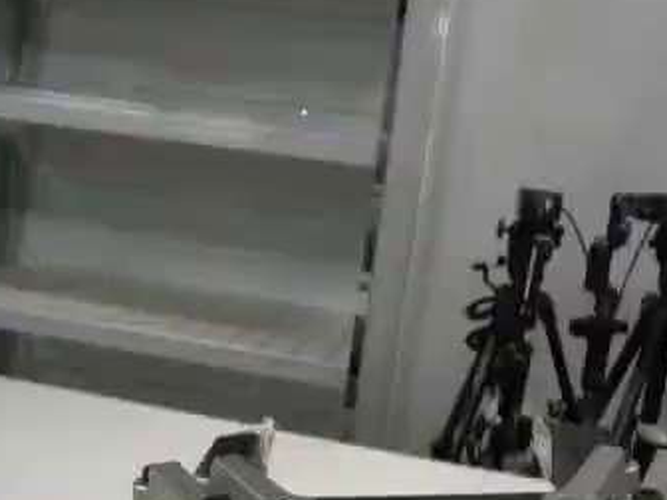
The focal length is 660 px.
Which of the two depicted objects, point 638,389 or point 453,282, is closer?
point 638,389

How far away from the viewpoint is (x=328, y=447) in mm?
592

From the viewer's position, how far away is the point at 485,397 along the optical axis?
43.72 inches

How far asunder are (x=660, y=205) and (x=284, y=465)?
2.799 feet

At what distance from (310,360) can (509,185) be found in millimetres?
710

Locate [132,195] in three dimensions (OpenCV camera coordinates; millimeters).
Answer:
(-448, -119, 1539)

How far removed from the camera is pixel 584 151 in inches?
59.03

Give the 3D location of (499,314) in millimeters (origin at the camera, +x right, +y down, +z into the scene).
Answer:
(283, 110, 1094)

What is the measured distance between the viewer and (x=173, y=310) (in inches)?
51.95

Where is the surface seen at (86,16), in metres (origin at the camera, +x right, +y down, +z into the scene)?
(-0.548, -0.519, 1.569)

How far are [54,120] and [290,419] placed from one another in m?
0.757

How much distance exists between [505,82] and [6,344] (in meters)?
1.315

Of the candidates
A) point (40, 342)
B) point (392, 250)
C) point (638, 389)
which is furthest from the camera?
point (40, 342)

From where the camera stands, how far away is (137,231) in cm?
154.1

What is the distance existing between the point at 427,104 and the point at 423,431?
755 millimetres

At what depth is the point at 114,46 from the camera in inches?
61.35

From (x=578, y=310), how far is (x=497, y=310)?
0.456m

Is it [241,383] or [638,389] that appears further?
[241,383]

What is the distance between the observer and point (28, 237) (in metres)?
1.605

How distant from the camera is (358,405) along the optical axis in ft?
4.633

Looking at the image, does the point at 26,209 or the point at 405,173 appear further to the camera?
the point at 26,209

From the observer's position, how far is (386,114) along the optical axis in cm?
93.6

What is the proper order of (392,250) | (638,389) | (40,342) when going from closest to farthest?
(638,389) → (392,250) → (40,342)
